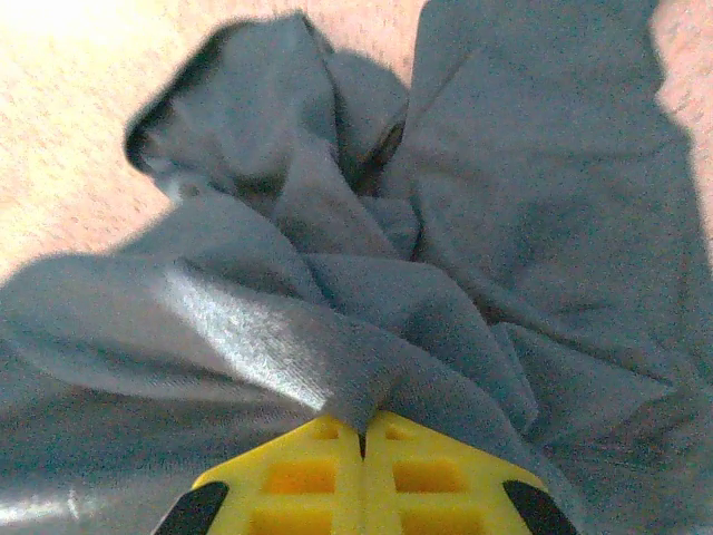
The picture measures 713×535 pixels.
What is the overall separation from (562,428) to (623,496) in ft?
0.121

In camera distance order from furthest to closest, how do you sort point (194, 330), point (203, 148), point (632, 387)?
1. point (203, 148)
2. point (632, 387)
3. point (194, 330)

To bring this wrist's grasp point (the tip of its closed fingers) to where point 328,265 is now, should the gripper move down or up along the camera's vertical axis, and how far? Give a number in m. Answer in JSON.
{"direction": "up", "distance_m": 0.036}

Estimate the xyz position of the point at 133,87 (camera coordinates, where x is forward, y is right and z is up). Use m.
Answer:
(0.297, -0.155, 0.127)

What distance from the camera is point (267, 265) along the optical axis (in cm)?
10.6

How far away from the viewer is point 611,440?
6.45 inches

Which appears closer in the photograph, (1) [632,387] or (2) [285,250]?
(2) [285,250]

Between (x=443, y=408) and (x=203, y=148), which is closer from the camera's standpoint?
(x=443, y=408)

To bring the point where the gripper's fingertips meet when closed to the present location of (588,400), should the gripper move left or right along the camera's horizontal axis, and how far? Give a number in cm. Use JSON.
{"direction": "right", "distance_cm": 8.1}

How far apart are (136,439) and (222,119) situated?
17.3cm

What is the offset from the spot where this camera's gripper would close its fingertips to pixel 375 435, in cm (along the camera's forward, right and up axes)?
(-1.5, 0.2, 0.5)

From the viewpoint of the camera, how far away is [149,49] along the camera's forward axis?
0.298 meters

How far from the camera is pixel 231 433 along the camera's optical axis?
10.2 cm

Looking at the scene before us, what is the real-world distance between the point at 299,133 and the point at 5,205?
277 mm

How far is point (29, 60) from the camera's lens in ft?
1.103

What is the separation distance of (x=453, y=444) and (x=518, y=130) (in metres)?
0.139

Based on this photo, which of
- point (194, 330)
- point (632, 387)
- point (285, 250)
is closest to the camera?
point (194, 330)

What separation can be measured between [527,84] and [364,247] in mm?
106

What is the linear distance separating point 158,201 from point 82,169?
0.245 ft

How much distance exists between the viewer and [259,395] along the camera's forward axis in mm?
94

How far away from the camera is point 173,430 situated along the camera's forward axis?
0.352ft

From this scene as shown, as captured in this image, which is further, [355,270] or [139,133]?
[139,133]

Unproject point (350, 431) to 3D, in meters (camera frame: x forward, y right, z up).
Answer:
(0.080, -0.001, -0.029)

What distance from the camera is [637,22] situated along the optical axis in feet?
0.601

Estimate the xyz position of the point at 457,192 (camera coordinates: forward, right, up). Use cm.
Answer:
(17.5, 4.0, 3.2)

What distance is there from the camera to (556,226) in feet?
0.566

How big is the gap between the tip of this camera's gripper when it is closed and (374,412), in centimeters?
1.3
